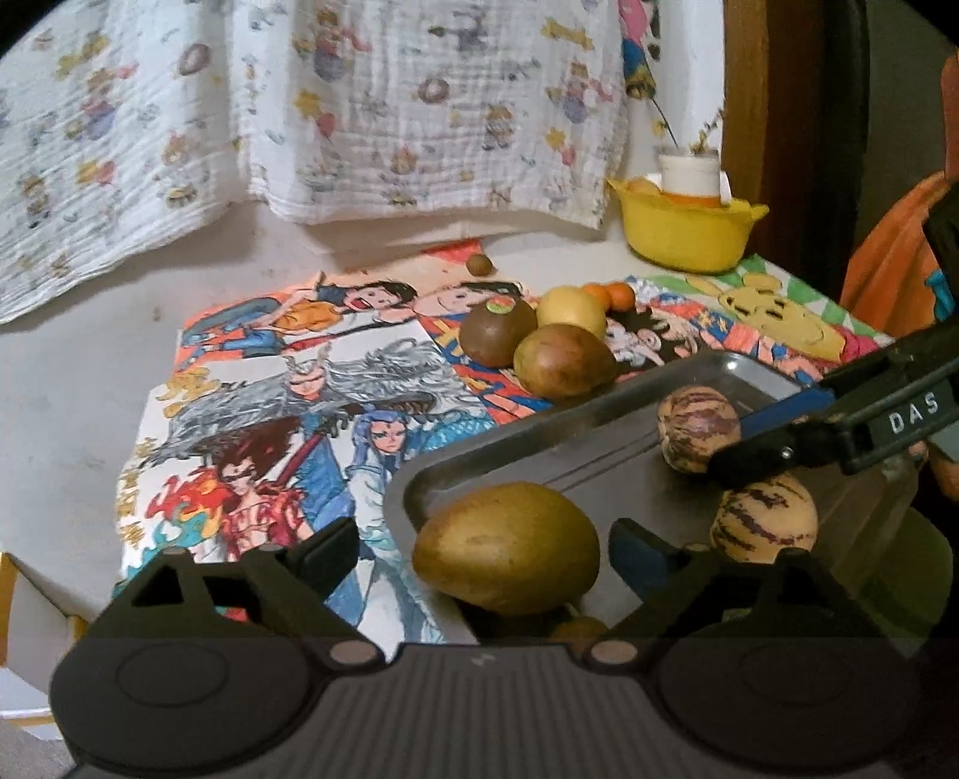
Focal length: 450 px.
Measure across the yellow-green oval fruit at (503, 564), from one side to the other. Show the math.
Real size ≈ 5.2 cm
Edges: (487, 609), (534, 483)
Size in pixels = √((534 − 487)² + (609 − 483)²) = 134 px
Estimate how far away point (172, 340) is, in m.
0.436
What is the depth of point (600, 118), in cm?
46.8
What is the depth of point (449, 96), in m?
0.401
